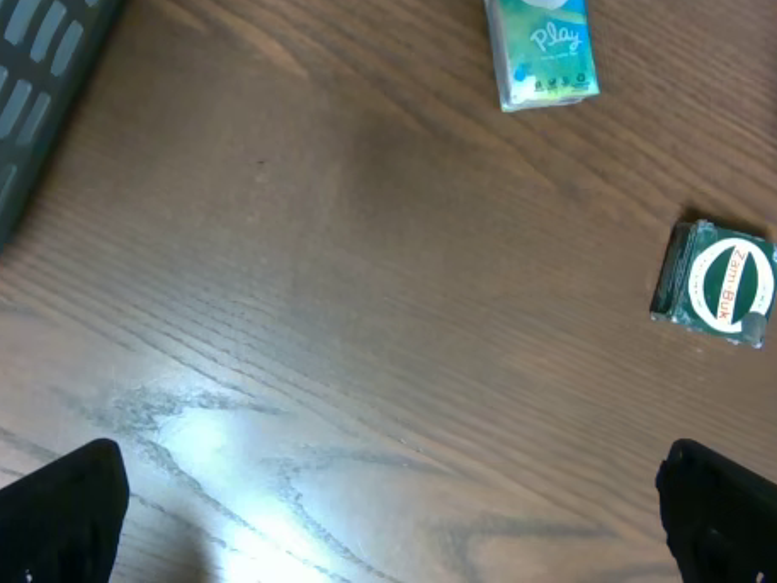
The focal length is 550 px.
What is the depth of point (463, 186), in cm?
32.9
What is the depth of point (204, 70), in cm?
31.0
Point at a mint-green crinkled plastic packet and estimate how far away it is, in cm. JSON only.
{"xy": [544, 65], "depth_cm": 30.0}
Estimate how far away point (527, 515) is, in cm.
34.0
